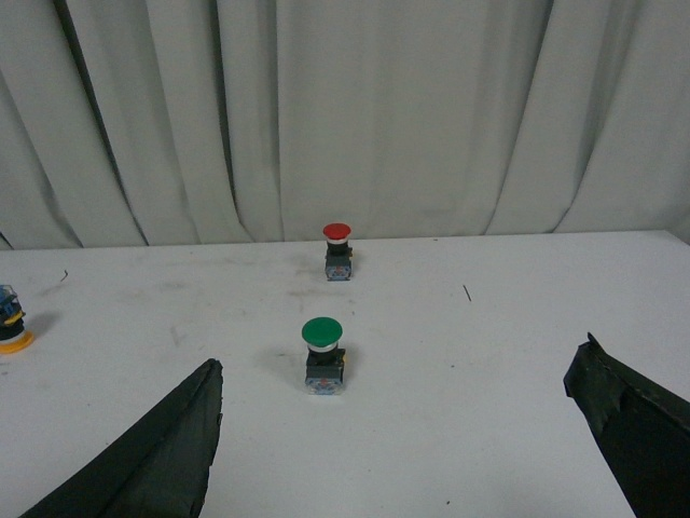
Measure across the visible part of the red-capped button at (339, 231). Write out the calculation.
True size ≈ 3.6 cm
Edge pixels: (323, 231), (350, 231)
Size in pixels = 350 - 323 = 27 px
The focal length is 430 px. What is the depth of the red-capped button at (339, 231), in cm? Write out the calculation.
Depth = focal length * true size / size in pixels = 430 * 3.6 / 27 = 57.3 cm
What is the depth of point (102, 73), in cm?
54.3
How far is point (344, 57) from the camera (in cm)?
53.7
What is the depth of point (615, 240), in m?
0.696
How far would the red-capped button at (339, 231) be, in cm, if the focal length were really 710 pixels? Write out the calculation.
Depth = focal length * true size / size in pixels = 710 * 3.6 / 27 = 94.7 cm
